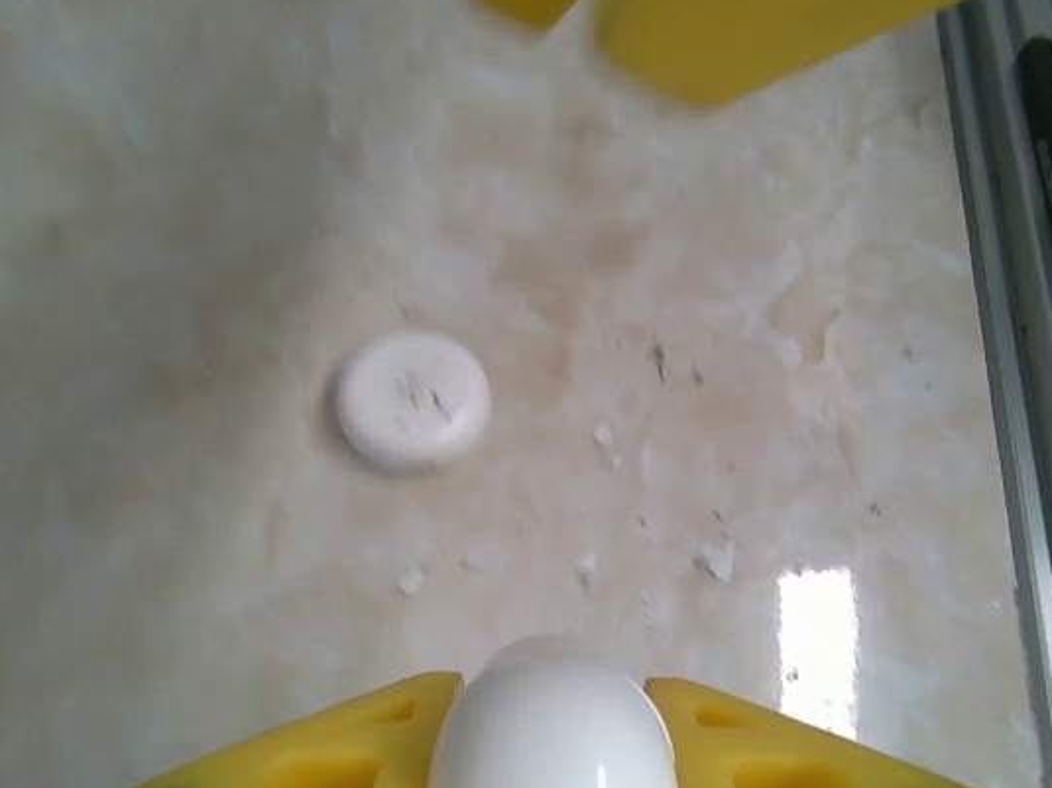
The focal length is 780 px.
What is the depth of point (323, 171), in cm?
31.4
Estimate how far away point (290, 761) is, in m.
0.068
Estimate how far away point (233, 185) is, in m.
0.306
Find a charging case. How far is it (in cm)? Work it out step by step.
Position in the image: (551, 783)
Edge pixels: (431, 769), (673, 769)
Size in pixels = 673 - 431 = 242 px
Actual size ≈ 1.9 cm
Distance from the camera = focal length · actual size / size in pixels = 780 · 1.9 / 242 = 6.1 cm
